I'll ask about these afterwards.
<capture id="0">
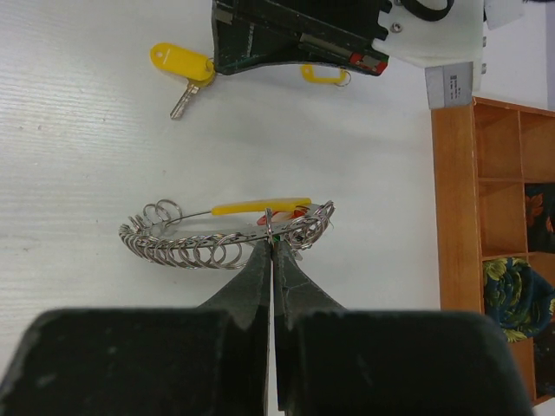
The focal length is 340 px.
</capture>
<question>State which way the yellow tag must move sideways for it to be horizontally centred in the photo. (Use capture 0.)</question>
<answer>right</answer>
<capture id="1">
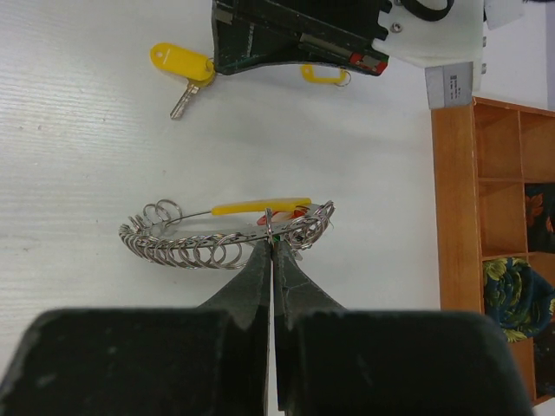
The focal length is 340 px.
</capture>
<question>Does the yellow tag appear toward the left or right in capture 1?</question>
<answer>left</answer>
